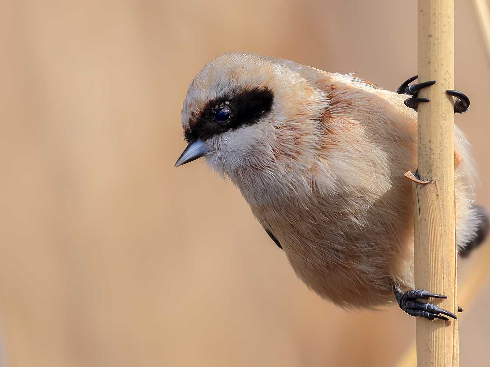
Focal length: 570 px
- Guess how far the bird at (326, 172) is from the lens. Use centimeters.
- The camera is 8.0 centimeters from the bird at (326, 172).
